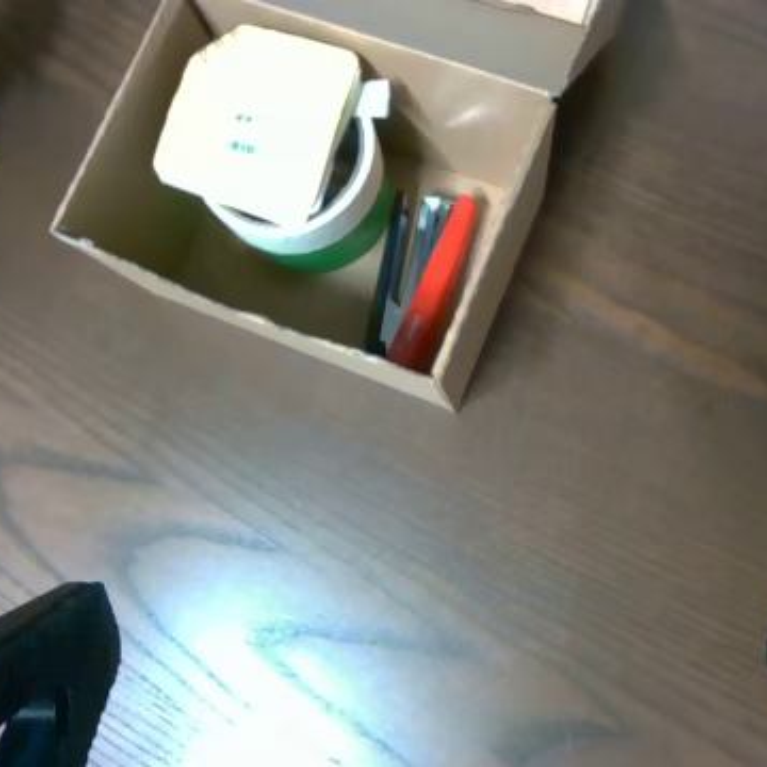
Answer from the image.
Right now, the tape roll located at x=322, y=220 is 10.0 inches from the gripper tips.
